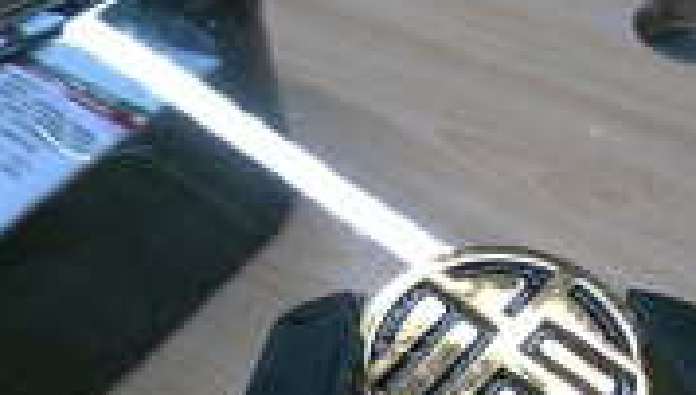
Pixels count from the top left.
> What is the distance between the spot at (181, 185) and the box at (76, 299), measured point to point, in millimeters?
Close to 39mm.
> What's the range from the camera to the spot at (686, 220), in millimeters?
That's 247mm.
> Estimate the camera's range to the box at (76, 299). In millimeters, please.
208mm.
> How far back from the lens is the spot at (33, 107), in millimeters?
237mm or so.
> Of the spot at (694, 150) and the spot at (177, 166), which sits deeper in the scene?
The spot at (694, 150) is the more distant one.
